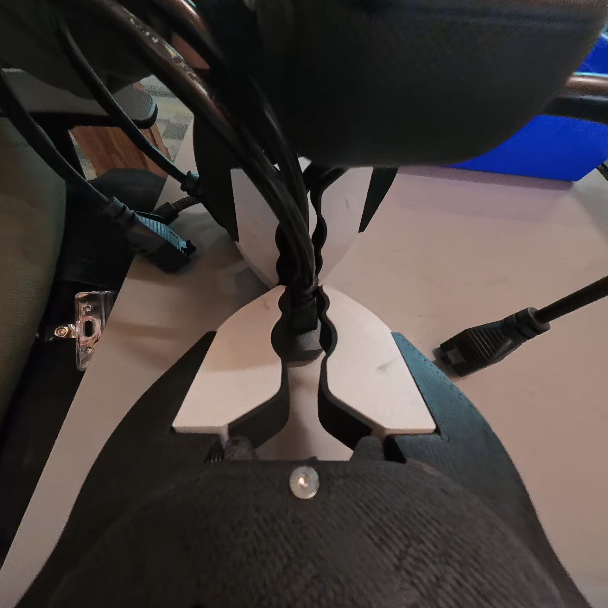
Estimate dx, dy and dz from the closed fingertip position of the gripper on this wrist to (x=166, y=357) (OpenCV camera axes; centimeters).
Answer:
(-10.0, 4.7, 4.1)

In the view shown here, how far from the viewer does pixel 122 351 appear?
185 mm

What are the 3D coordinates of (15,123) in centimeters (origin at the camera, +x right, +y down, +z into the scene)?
(-13.2, -8.3, 11.7)

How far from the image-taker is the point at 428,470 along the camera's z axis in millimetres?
55

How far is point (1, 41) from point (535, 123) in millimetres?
450

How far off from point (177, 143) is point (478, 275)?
69.83 inches

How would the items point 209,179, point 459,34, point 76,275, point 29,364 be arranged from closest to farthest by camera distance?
1. point 459,34
2. point 209,179
3. point 29,364
4. point 76,275

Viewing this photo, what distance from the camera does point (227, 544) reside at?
1.66 inches

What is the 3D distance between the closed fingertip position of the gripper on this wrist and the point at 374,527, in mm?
111

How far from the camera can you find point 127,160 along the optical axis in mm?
804

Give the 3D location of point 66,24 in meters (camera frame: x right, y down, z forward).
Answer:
(-0.079, -0.093, 0.085)

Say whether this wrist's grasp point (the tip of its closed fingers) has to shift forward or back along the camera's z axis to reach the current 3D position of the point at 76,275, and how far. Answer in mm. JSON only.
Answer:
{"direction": "forward", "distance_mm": 92}

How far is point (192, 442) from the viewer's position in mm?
60

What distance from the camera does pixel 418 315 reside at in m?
0.23

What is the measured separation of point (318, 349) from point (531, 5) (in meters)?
0.16

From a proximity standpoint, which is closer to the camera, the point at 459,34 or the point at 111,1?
the point at 459,34

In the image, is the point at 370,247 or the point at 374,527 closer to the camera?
the point at 374,527

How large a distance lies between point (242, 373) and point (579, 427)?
26.1 cm

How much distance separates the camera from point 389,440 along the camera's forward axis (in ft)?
0.20

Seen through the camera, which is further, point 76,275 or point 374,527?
point 76,275

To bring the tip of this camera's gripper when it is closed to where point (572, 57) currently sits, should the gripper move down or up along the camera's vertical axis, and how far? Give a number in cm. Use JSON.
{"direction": "up", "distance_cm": 2.4}

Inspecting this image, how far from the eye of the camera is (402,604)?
37mm

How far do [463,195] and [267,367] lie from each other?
351mm

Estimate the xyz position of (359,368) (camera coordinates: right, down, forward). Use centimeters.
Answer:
(1.7, 2.0, 7.9)

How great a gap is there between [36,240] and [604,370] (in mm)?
490

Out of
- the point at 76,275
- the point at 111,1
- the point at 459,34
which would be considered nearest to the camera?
the point at 459,34

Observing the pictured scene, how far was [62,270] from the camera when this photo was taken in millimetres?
235
